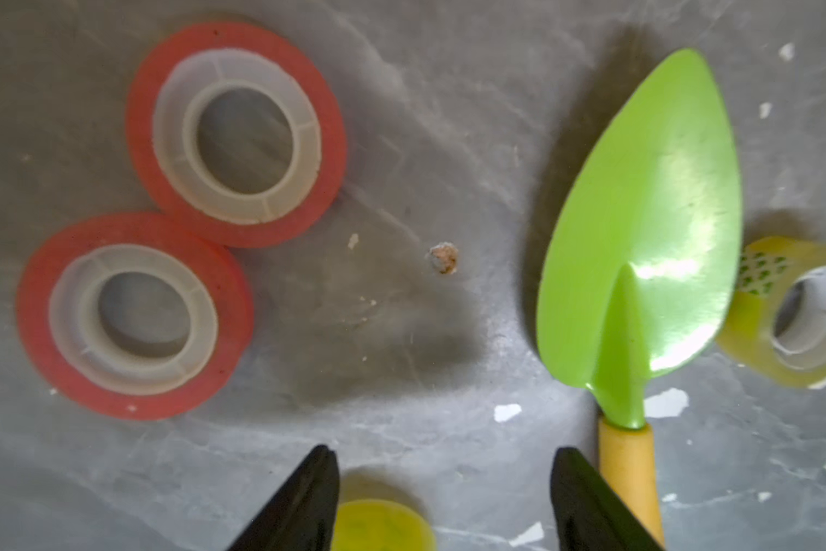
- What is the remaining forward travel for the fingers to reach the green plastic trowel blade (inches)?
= 2.0
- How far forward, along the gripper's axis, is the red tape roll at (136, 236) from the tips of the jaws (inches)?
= 1.0
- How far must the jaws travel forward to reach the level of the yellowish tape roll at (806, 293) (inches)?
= 2.3
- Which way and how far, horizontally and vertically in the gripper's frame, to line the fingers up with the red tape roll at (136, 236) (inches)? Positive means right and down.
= [-3.1, -2.0]
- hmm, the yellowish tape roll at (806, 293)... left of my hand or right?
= right
